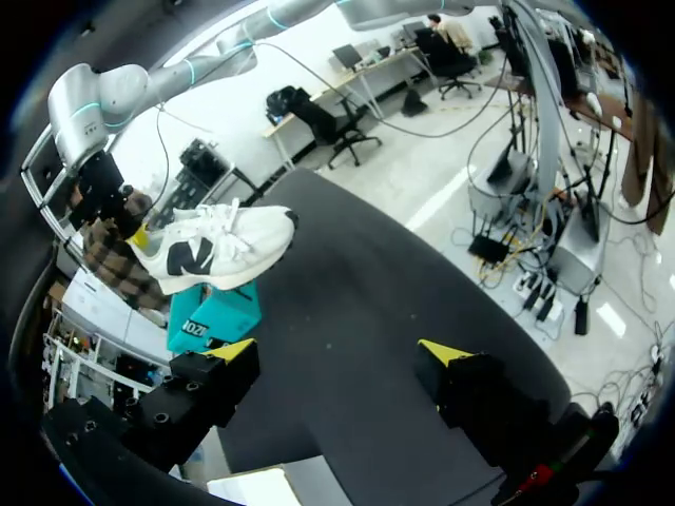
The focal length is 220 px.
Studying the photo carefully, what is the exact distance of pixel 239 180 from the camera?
2.87 m

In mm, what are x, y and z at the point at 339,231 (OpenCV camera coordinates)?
(2, -70, 566)

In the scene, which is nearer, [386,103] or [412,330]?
[412,330]

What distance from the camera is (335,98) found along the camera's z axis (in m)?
2.62

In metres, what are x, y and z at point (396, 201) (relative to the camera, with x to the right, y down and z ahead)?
(0.442, -0.436, 1.634)

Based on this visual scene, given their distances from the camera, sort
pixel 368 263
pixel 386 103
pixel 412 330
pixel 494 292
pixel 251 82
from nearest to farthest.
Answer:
pixel 412 330 → pixel 368 263 → pixel 494 292 → pixel 251 82 → pixel 386 103

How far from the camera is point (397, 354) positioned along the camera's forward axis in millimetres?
329

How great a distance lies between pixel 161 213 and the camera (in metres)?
2.23

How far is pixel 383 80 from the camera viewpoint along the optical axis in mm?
2855

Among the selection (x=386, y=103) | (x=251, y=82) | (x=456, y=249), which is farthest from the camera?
(x=386, y=103)

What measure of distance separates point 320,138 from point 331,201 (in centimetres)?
171.0

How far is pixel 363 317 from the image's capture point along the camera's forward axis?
40.0 centimetres

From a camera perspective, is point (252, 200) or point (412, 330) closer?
point (412, 330)

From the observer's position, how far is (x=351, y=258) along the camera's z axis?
1.616ft

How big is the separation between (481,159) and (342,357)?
180.8 centimetres

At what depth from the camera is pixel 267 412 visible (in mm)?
380

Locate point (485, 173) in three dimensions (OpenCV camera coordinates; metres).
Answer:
(0.747, -0.433, 0.891)

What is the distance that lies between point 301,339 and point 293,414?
16.3 centimetres

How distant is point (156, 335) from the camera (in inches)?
87.26

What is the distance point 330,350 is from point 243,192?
3.17m

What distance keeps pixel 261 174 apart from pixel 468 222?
2852 millimetres

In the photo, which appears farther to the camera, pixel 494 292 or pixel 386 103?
pixel 386 103

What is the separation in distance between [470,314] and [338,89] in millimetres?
2870
